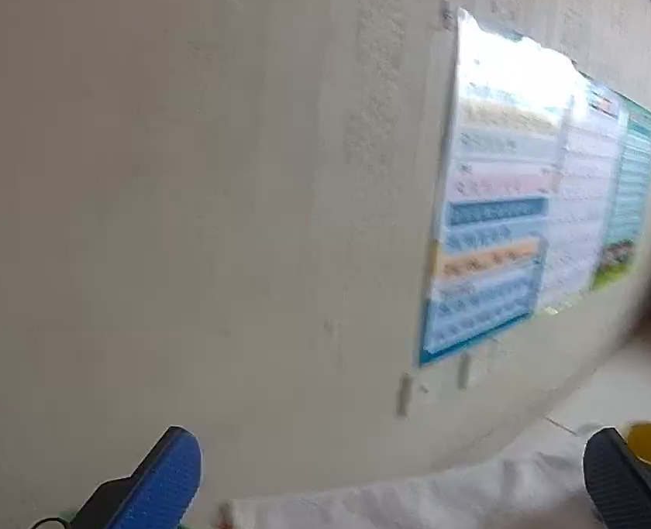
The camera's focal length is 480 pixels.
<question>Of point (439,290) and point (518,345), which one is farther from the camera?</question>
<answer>point (518,345)</answer>
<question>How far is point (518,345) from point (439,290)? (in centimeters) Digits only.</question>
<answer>39.6</answer>
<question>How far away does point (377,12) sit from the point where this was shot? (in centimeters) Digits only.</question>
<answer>53.2</answer>
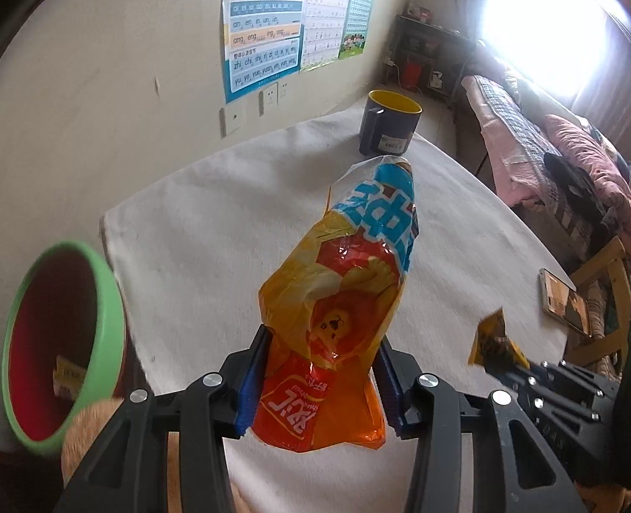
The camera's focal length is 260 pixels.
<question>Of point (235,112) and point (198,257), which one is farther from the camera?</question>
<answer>point (235,112)</answer>
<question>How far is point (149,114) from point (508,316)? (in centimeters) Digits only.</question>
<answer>66.2</answer>
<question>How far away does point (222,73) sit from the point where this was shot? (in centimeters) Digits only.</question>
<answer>47.5</answer>
